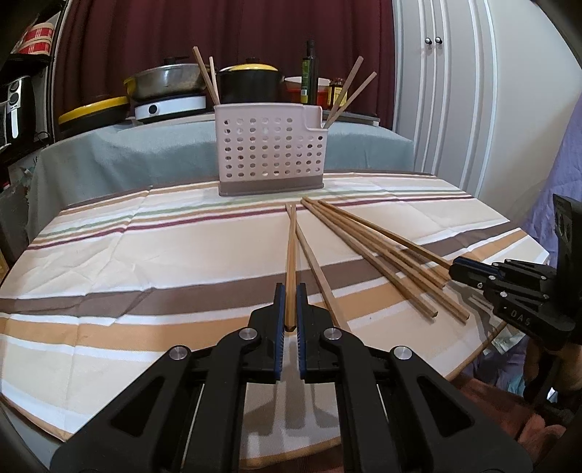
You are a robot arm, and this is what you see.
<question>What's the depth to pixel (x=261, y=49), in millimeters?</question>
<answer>780</answer>
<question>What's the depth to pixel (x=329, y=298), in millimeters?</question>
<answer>175</answer>
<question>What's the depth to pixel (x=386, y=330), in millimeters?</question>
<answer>147</answer>
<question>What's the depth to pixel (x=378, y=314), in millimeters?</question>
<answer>162</answer>
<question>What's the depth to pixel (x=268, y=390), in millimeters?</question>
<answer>109</answer>
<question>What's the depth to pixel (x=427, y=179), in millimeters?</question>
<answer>523</answer>
